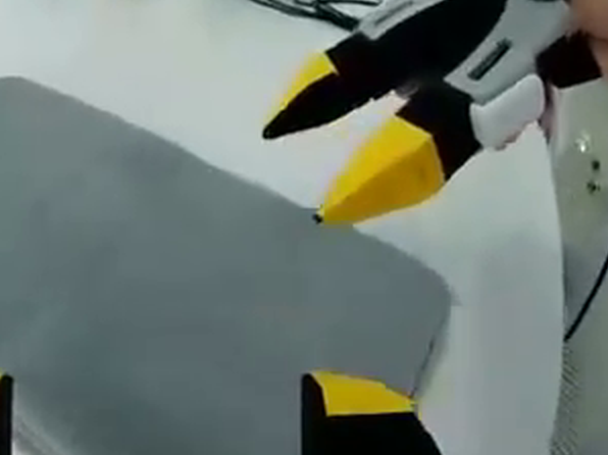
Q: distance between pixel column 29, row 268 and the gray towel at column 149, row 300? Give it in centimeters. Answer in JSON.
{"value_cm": 6.4}
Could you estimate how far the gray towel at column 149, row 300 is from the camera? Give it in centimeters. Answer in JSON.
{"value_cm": 18.7}
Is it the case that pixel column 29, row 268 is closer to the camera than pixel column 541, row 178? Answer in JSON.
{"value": true}
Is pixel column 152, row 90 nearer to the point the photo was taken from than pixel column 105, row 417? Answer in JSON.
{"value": false}
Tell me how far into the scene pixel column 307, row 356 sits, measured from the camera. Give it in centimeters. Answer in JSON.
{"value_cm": 18.6}
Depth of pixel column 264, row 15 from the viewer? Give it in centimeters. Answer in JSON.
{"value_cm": 52.9}
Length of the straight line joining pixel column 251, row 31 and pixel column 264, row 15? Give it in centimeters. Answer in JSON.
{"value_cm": 7.5}
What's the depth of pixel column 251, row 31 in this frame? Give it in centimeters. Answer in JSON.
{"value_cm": 47.5}
